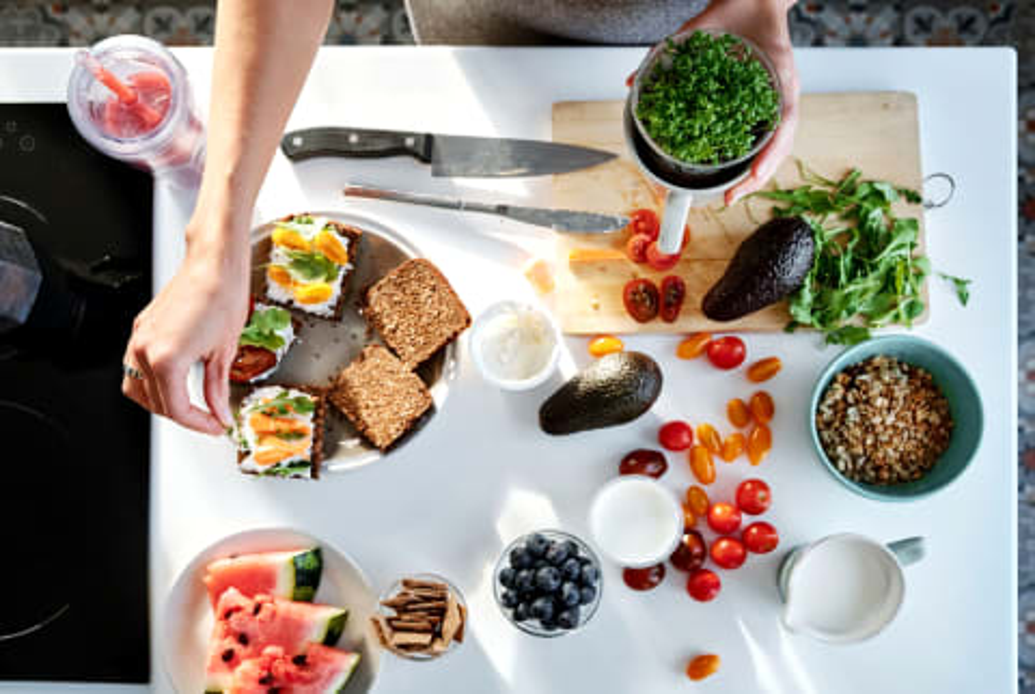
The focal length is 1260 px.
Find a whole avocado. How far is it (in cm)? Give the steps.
Position in the image: (604, 395)
Opposite edges: (540, 423), (660, 369)
Apparent size = sqrt((660 - 540)^2 + (423 - 369)^2) = 132 px
Physical size ≈ 11.4 cm
Depth = focal length * physical size / apparent size = 1260 * 11.4 / 132 = 108.8 cm
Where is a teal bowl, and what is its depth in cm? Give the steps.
Position in the image: (956, 404)
Opposite edges: (874, 339), (949, 481)
Apparent size = sqrt((949 - 874)^2 + (481 - 339)^2) = 161 px
Physical size ≈ 13.9 cm
Depth = focal length * physical size / apparent size = 1260 * 13.9 / 161 = 108.8 cm
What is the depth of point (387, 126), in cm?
115.3
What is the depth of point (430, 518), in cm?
113.6
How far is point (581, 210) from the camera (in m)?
1.149
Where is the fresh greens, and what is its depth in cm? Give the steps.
Position in the image: (857, 257)
Opposite edges: (831, 179), (878, 326)
Apparent size = sqrt((878 - 831)^2 + (326 - 179)^2) = 154 px
Physical size ≈ 13.6 cm
Depth = focal length * physical size / apparent size = 1260 * 13.6 / 154 = 111.3 cm
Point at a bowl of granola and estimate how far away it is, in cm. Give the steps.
Position in the image: (895, 419)
Opposite edges: (809, 417), (982, 421)
Apparent size = sqrt((982 - 809)^2 + (421 - 417)^2) = 173 px
Physical size ≈ 15.2 cm
Depth = focal length * physical size / apparent size = 1260 * 15.2 / 173 = 110.7 cm
